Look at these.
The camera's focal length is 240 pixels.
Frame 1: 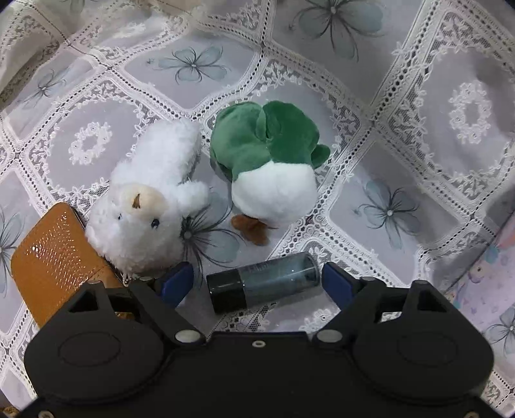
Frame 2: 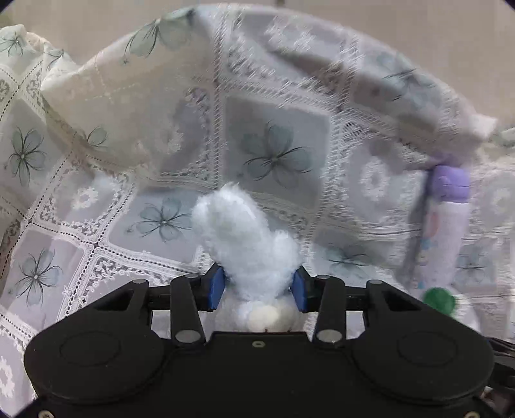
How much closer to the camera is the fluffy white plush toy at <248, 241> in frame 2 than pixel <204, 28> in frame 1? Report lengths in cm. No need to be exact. 8 cm
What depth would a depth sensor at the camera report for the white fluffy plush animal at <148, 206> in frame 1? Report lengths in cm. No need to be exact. 11 cm
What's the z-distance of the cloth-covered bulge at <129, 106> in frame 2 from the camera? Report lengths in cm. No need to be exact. 21 cm
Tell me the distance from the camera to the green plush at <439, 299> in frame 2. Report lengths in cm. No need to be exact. 19 cm
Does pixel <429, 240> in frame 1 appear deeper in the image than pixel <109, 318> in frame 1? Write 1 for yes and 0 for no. 1
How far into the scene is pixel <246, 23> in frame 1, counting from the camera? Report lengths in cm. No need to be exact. 17 cm
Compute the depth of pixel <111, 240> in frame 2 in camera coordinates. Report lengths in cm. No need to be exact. 23 cm
